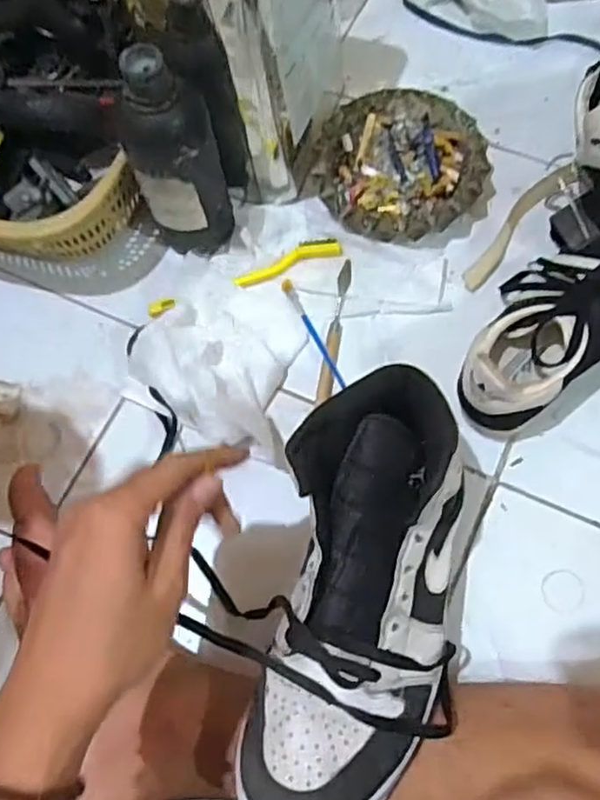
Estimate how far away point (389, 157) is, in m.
0.56
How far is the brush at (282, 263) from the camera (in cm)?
56.6
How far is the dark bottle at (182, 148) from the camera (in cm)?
49.9
